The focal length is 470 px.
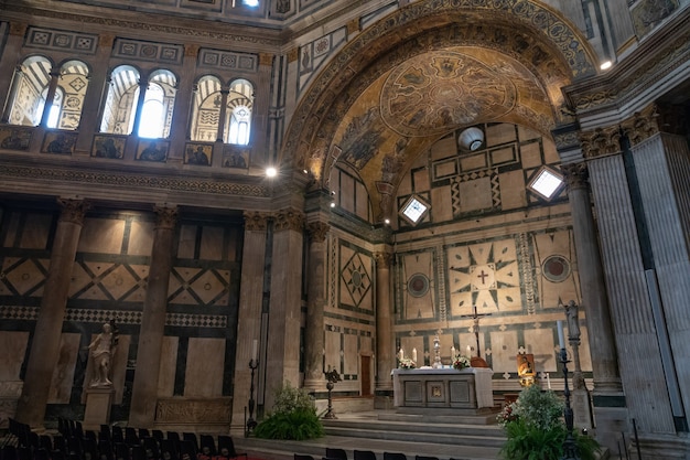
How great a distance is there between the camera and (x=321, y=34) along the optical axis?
1664 cm

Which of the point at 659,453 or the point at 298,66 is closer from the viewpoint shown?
the point at 659,453

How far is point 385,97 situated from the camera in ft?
57.2

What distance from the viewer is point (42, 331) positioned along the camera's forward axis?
528 inches

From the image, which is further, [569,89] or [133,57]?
[133,57]

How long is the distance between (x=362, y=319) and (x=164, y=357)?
25.9 feet

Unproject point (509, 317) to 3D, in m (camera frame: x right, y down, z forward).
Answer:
(6.19, 3.27, 17.61)

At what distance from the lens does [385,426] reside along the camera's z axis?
1238cm

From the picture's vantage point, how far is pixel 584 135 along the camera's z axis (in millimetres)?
10836

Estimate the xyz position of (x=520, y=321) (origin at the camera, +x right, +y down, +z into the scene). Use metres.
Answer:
(6.52, 3.39, 17.38)

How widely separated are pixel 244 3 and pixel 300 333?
1251 centimetres

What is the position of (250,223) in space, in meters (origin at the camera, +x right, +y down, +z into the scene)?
(-3.10, -0.22, 15.42)

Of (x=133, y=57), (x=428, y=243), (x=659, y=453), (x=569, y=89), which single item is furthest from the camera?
(x=428, y=243)

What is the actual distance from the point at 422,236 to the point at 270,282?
319 inches

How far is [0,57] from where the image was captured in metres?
15.5

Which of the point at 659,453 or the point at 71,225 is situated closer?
the point at 659,453

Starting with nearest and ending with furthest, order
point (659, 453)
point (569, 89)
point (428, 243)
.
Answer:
point (659, 453)
point (569, 89)
point (428, 243)

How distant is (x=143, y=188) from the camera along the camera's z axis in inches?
596

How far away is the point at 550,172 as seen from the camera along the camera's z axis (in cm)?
1819

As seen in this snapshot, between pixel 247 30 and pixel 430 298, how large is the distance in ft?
41.6

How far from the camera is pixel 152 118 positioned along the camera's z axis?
1828 centimetres

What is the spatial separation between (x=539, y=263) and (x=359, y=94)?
29.9 feet

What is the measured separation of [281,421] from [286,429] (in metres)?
0.32
